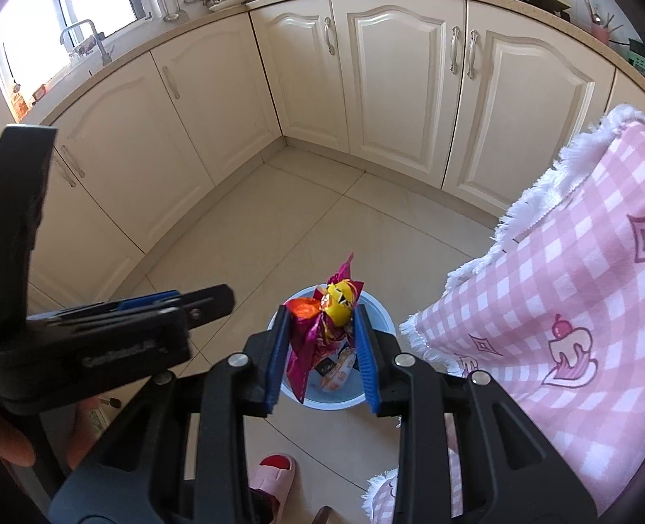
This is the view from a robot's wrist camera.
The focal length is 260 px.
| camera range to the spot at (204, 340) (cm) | 76.2 |
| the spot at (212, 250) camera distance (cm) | 95.6 |
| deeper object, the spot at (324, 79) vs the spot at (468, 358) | spot at (324, 79) |
